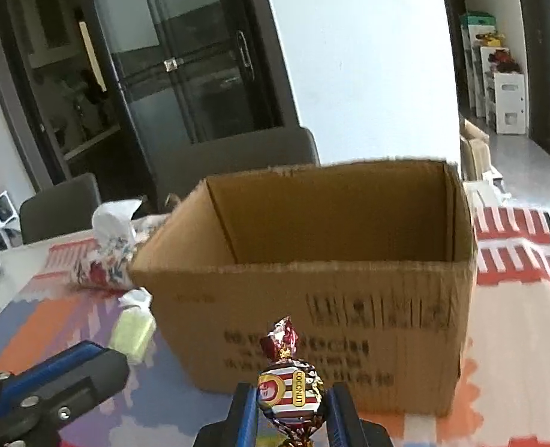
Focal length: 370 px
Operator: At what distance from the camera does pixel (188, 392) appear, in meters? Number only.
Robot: 0.325
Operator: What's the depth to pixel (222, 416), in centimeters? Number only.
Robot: 29.1
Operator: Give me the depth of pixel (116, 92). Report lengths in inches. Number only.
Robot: 62.8
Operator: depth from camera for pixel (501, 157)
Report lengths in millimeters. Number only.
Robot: 2491
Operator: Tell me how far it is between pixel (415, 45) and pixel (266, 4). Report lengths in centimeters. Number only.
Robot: 54.1
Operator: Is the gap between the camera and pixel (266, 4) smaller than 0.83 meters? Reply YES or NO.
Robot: NO
